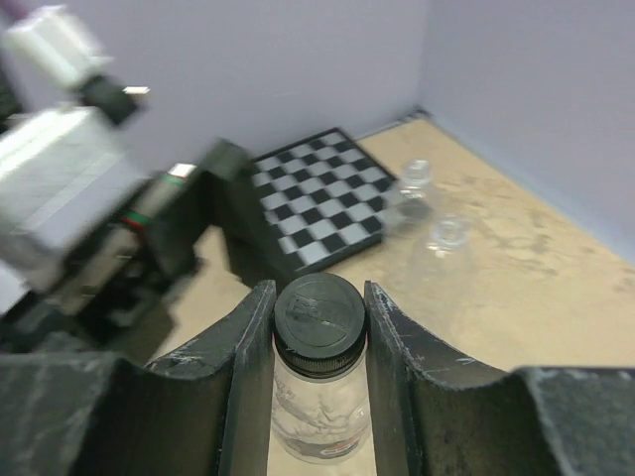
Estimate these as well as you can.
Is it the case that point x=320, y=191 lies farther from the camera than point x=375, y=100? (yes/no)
No
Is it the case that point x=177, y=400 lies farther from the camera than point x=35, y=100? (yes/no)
No
